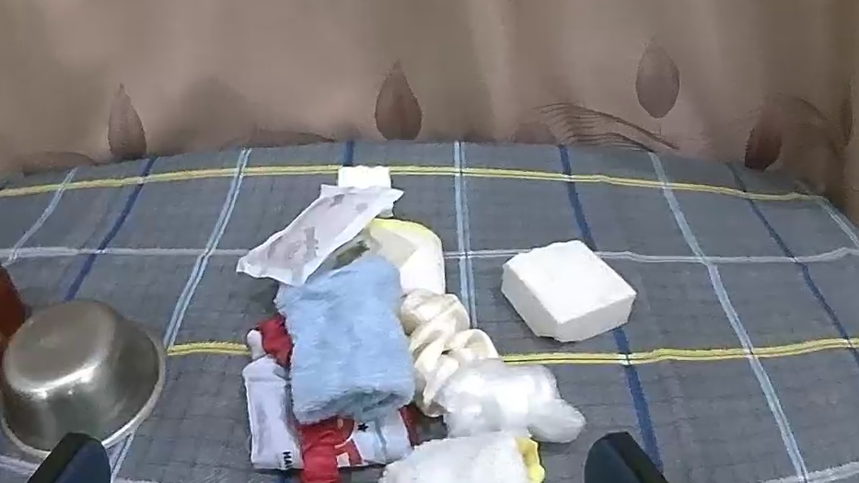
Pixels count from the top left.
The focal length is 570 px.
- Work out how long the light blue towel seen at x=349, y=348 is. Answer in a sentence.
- I'd say 8.8 centimeters.
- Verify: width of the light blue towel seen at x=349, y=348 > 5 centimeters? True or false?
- True
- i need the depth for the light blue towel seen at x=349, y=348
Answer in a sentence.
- It's 28.7 centimeters away.
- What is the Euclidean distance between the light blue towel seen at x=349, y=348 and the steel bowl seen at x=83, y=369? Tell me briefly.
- Best guess: 16.3 centimeters.
